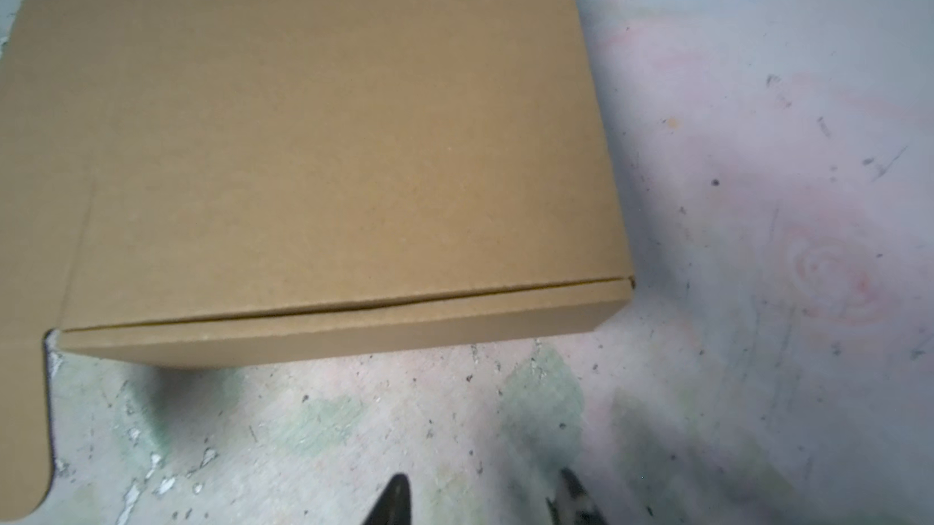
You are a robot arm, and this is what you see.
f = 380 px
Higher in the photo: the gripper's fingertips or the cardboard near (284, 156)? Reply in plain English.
In the photo, the cardboard near (284, 156) appears higher than the gripper's fingertips.
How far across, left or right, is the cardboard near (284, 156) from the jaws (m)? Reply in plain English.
It's 0.059 metres left.
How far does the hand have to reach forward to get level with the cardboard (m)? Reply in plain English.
That'd be 0.058 metres.
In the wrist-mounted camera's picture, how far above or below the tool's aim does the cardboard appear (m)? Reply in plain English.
Nudge it 0.065 metres up.
